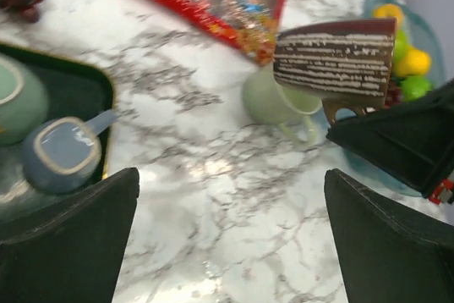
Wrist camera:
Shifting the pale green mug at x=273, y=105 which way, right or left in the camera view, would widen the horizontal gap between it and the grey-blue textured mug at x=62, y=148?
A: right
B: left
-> A
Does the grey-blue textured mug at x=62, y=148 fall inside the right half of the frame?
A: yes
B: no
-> B
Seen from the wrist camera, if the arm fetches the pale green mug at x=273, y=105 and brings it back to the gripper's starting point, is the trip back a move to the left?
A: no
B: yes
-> B
